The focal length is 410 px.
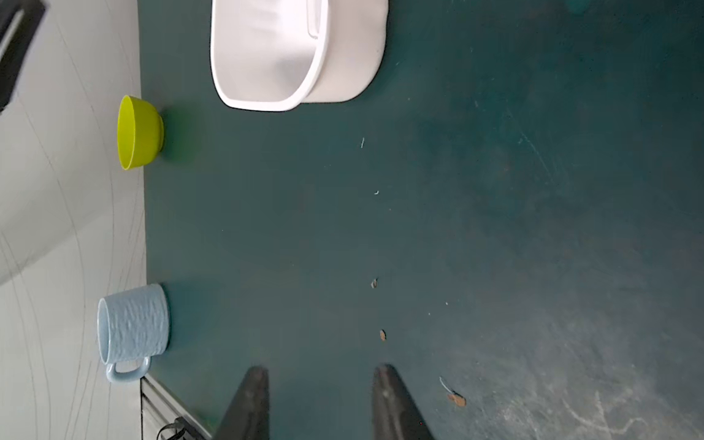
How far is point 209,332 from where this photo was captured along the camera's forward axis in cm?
51.9

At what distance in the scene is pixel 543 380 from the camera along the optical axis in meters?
0.224

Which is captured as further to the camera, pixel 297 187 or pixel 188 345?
pixel 188 345

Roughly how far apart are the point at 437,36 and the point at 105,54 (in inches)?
28.03

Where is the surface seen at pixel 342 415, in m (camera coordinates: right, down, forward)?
(-0.009, 0.135, 0.338)

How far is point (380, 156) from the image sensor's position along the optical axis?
0.290 metres

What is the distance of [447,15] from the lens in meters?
0.243

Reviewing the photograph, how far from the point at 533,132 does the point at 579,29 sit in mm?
48

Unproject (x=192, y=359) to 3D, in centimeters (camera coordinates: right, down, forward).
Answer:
(-21.6, 17.1, 56.5)

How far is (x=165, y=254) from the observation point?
0.634 metres

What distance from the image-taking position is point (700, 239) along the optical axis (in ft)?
0.573

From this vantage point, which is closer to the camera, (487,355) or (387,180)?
(487,355)

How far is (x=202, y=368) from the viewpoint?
539 millimetres

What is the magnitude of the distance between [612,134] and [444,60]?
0.321 ft

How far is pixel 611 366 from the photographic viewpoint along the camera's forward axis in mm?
202

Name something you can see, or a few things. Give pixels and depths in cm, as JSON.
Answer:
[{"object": "green mat", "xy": [539, 180], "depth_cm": 21.6}, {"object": "blue mug", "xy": [132, 326], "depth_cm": 60.4}]

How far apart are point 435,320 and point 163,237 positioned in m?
0.509

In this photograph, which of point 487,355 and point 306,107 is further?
point 306,107
